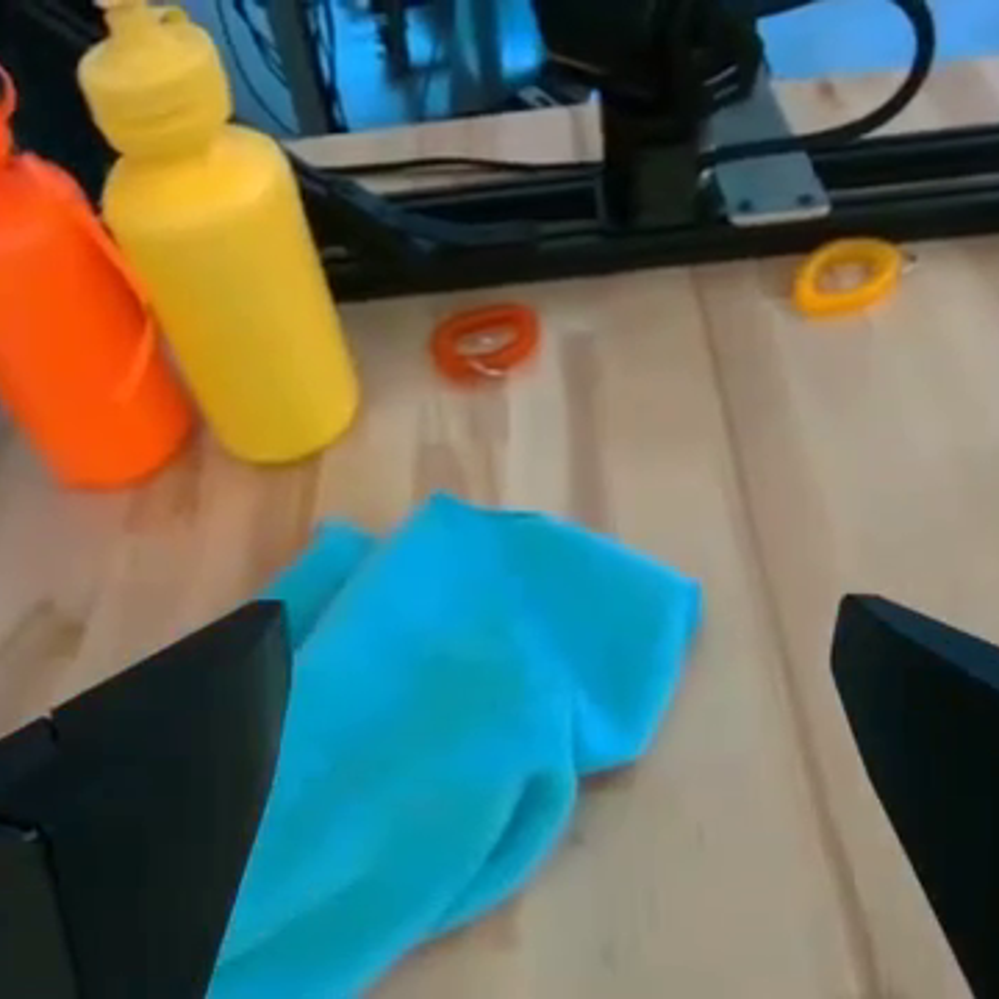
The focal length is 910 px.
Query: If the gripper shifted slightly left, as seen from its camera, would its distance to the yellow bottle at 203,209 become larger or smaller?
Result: smaller
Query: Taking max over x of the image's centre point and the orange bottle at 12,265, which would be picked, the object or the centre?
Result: the centre
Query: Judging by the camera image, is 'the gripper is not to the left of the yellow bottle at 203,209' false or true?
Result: true
